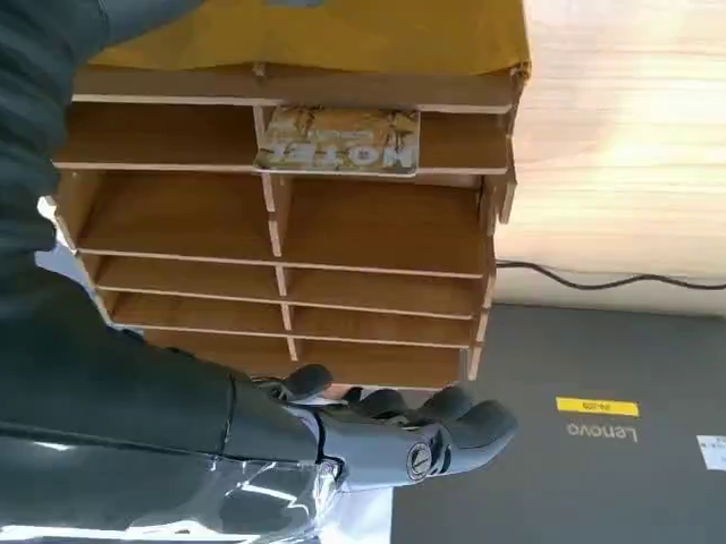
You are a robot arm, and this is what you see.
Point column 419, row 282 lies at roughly 25.9 centimetres from the camera.
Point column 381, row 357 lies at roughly 28.8 centimetres from the camera.
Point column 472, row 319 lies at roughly 26.4 centimetres from the camera.
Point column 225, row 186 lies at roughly 26.7 centimetres from the camera.
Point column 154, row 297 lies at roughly 28.9 centimetres from the camera.
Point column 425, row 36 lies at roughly 18.9 centimetres from the camera.
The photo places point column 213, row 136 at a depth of 21.7 centimetres.
